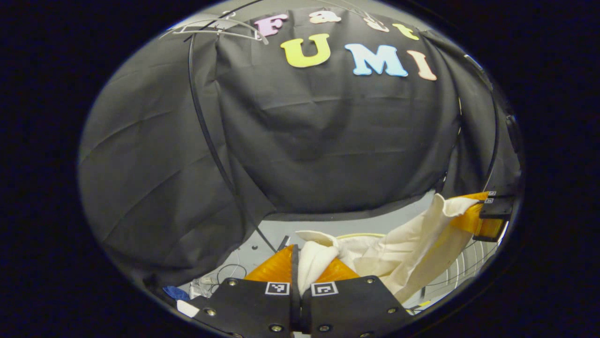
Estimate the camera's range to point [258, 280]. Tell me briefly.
Approximately 0.070 metres.
